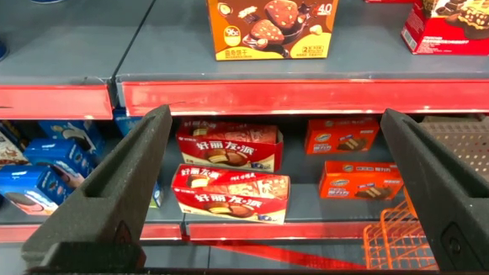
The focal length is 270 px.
I'd like the distance from the camera to the navy box at (56, 153). Report lengths in cm. Roughly is fine.
Answer: 54
I'd like the distance from the camera to the brown-and-orange cookie box at (220, 192). Report lengths in cm. Roughly is fine.
Answer: 51
Longest side of the brown-and-orange cookie box at (220, 192) — how long? Report lengths in cm. Roughly is fine.
Answer: 22
